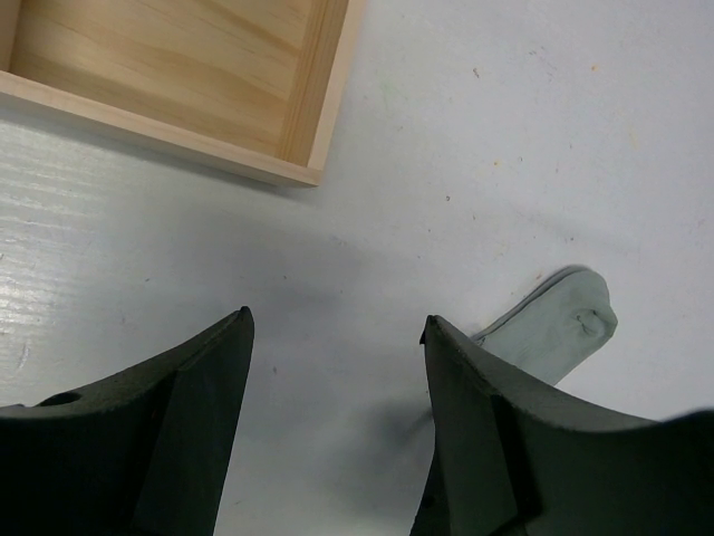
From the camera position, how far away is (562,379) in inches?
13.88

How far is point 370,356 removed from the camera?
0.863 ft

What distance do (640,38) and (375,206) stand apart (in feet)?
0.83

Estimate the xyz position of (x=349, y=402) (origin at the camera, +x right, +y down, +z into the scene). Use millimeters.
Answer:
(-3, 79, 262)

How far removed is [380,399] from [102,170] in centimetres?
19.5

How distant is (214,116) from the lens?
19.5 centimetres

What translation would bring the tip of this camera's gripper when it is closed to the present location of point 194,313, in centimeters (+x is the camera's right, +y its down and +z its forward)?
(-7.2, 0.3, 6.2)

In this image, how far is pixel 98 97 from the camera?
0.570 feet

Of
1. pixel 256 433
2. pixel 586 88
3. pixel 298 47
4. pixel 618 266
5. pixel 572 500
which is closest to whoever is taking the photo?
pixel 572 500

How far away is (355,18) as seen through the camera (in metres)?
0.17

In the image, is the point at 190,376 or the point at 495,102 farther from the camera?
the point at 495,102

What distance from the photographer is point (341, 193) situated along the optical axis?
0.768ft

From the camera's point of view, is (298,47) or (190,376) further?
(298,47)

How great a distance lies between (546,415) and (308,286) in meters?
0.18

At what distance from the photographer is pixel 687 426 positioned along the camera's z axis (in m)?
0.04

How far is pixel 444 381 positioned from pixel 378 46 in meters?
0.18

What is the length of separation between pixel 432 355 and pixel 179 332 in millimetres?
130

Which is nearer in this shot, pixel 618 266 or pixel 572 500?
pixel 572 500

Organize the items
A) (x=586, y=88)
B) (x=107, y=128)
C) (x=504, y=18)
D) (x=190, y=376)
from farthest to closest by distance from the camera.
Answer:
(x=586, y=88)
(x=504, y=18)
(x=107, y=128)
(x=190, y=376)

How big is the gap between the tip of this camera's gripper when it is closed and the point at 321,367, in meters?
0.11

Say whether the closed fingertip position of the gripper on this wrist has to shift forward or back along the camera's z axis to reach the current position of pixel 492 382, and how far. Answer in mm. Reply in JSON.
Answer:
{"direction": "back", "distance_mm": 61}

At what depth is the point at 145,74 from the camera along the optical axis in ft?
0.59

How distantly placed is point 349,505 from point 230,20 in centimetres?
27.8

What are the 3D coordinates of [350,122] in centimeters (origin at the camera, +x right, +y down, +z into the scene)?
(-0.2, -7.8, 22.9)

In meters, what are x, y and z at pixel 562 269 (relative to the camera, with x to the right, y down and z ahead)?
(0.157, -0.001, 0.328)

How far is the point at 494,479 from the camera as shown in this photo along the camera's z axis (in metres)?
0.08

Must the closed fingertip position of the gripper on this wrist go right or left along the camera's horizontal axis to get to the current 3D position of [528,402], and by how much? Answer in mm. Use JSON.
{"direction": "right", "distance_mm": 36}
